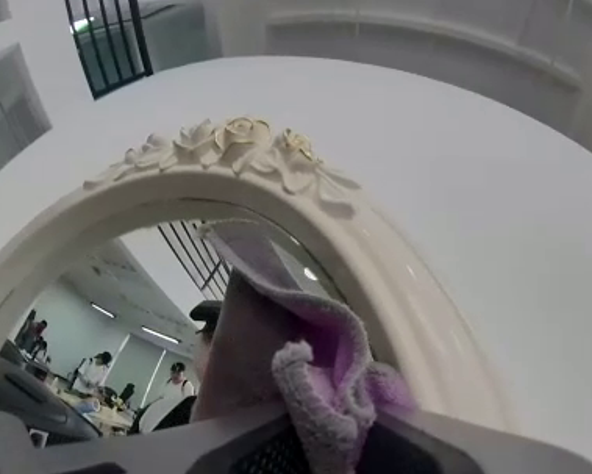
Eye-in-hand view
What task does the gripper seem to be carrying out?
It seems to be wiping a mirror with a cloth.

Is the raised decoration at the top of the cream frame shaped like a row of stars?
No, the raised decoration is made of flowers and leaves.

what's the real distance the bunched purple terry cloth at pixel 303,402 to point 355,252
8.2 cm

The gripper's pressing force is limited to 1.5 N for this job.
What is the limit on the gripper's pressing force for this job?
1.5 N

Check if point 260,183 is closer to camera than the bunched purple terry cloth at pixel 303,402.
no

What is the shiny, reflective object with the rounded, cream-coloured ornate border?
A mirror

